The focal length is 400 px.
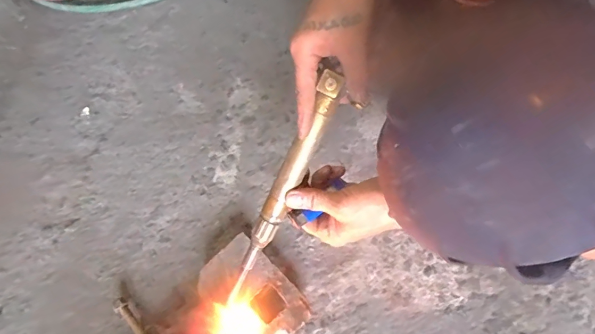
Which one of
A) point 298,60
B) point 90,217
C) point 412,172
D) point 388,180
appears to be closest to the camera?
point 412,172

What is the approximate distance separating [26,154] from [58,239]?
174 mm

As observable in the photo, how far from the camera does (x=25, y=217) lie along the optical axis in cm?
66.3

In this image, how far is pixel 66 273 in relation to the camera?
61.8 centimetres

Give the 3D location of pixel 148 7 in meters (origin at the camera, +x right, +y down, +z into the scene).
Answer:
(-0.277, -0.296, 0.745)

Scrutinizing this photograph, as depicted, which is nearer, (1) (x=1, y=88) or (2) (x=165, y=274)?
(2) (x=165, y=274)

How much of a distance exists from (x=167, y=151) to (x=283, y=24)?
29.4 centimetres

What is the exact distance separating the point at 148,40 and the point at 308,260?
1.585ft

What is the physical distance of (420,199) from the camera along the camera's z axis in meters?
0.21

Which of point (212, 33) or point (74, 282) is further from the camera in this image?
point (212, 33)

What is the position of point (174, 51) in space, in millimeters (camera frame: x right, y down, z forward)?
(-216, -204, 706)

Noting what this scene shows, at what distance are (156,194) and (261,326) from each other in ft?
0.87

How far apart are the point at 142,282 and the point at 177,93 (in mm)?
307

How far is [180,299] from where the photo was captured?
565 millimetres

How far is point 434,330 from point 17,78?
0.84 meters

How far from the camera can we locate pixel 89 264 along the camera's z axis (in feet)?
2.02

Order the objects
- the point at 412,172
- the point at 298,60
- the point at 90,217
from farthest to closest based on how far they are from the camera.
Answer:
1. the point at 90,217
2. the point at 298,60
3. the point at 412,172

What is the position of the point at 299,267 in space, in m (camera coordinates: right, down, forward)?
(0.003, 0.143, 0.568)

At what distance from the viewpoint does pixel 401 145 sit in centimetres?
21.1

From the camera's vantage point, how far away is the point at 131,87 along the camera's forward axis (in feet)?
2.28

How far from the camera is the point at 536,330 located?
0.51 m

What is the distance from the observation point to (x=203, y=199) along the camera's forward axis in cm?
61.6

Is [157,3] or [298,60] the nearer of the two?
[298,60]
